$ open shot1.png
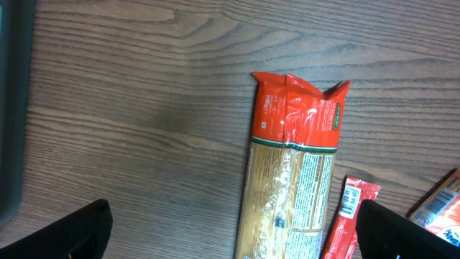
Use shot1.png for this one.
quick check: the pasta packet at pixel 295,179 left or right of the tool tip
Right.

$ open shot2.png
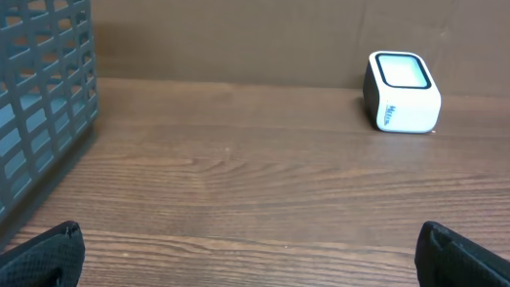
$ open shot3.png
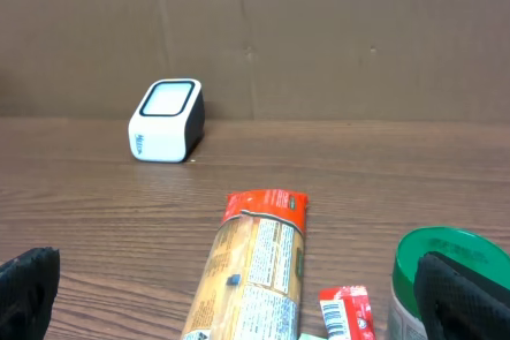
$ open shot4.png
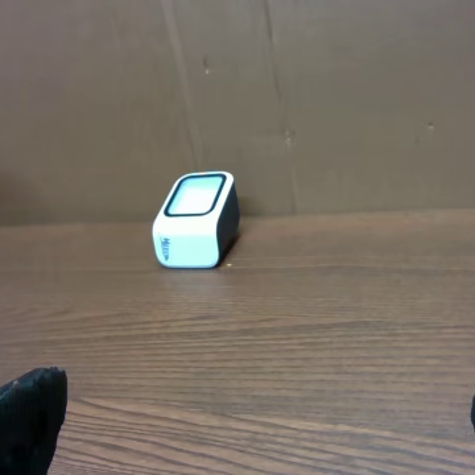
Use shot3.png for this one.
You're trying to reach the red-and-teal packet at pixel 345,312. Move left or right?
Right.

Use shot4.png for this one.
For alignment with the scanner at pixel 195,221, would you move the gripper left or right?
Left.

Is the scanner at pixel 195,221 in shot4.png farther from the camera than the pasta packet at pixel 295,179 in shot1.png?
Yes.

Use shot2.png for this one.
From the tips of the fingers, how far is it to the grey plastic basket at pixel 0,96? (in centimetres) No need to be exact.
24cm.

